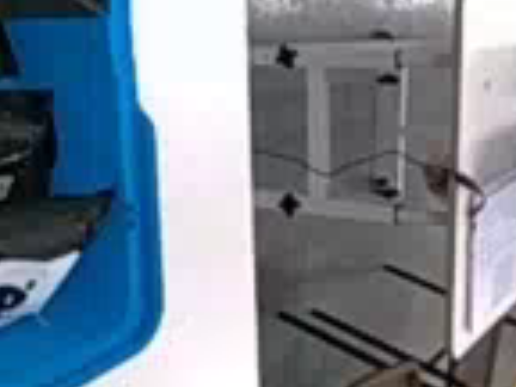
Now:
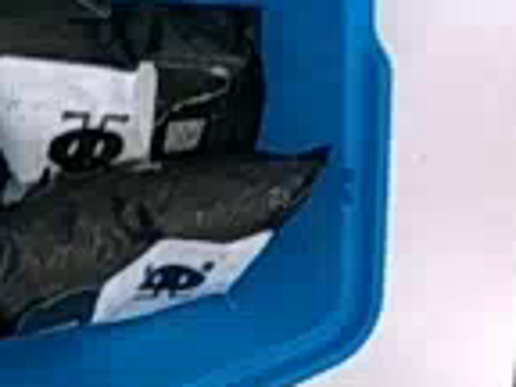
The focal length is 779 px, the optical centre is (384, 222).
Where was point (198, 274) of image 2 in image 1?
[22, 293]
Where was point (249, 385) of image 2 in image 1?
[70, 374]
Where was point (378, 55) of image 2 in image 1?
[143, 119]
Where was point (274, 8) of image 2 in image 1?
[57, 91]
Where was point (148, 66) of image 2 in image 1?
out of view
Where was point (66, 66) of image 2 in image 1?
out of view
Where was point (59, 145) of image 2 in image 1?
out of view
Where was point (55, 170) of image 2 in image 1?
out of view
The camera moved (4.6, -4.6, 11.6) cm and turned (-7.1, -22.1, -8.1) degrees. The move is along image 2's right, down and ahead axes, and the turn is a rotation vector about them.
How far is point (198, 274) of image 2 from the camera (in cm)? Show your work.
Same point in image 1: (22, 293)
Lens distortion: small
With the camera's turn undone = (22, 293) rotated by (7.1, 22.1, 8.1) degrees = (346, 167)
Shift in x = 346 − 198 = 148 px
Pixels from centre = 346 − 384 = -38 px
Depth = (focal length × move right − pixels from centre × move ahead) / shift = (779 × 4.6 − (-38) × 11.6) / 148 = (3583.4 − (-440.8)) / 148 = 4024.2 / 148 = 27.2 cm
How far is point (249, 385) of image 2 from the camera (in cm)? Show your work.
Same point in image 1: (70, 374)
Lens distortion: small
With the camera's turn undone = (70, 374) rotated by (7.1, 22.1, 8.1) degrees = (378, 246)
Shift in y = 246 − 385 = -139 px
Pixels from centre = 246 − 222 = 24 px
Depth = (focal length × move down − pixels from centre × move ahead) / shift = (779 × (-4.6) − 24 × 11.6) / (-139) = (-3583.4 − 278.4) / (-139) = -3861.8 / (-139) = 27.8 cm
